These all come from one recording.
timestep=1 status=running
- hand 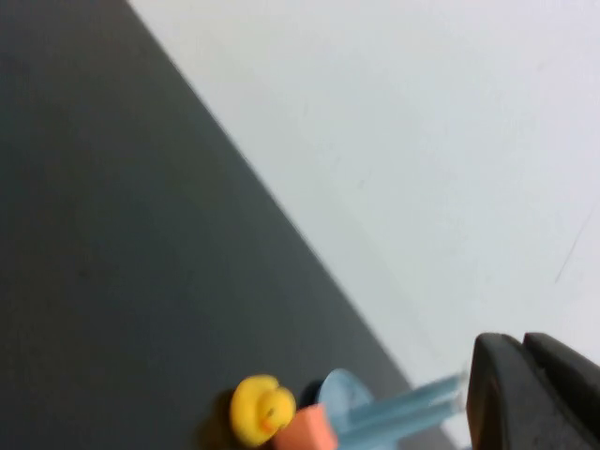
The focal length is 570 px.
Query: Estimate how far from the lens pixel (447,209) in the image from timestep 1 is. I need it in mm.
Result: 666 mm
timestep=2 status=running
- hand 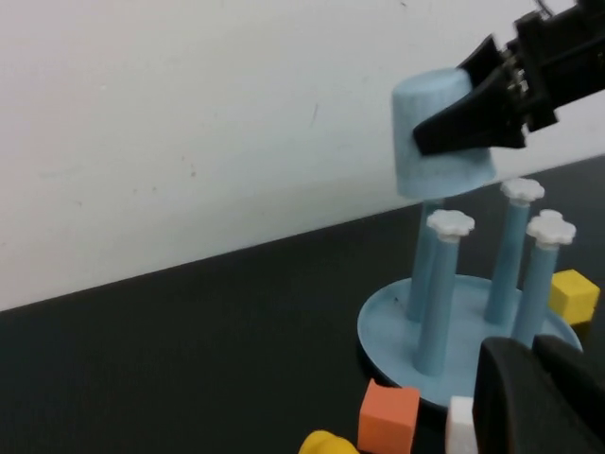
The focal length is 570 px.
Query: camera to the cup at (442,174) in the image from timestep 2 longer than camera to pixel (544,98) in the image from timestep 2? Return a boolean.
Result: True
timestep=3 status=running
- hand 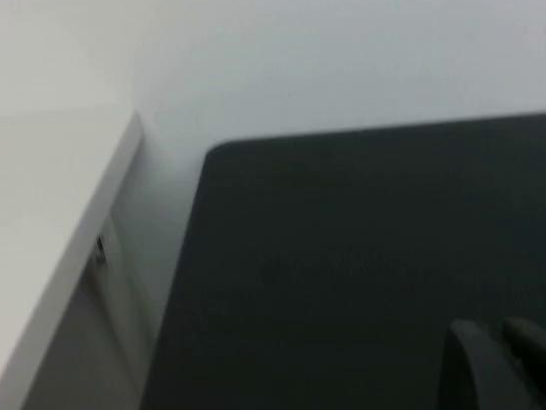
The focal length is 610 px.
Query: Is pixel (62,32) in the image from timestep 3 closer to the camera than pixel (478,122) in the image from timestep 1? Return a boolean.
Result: True
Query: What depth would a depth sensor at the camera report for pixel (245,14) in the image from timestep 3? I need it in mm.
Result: 528 mm
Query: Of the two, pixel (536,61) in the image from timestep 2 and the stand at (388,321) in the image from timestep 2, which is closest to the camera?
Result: Pixel (536,61) in the image from timestep 2
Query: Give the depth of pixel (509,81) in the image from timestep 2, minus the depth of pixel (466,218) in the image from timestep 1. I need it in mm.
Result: -282 mm
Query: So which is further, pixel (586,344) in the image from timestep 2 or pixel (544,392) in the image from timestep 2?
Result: Pixel (586,344) in the image from timestep 2
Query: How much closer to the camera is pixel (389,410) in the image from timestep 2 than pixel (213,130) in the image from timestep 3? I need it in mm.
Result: 195 mm
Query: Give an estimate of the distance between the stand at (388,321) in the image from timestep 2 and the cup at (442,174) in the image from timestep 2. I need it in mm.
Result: 160 mm
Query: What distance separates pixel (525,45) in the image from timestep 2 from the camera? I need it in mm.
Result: 392 mm
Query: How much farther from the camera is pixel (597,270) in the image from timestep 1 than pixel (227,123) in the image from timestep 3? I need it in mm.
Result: 109 mm
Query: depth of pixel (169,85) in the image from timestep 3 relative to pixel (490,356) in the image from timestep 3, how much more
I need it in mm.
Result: 471 mm
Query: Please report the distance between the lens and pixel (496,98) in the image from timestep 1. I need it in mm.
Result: 609 mm
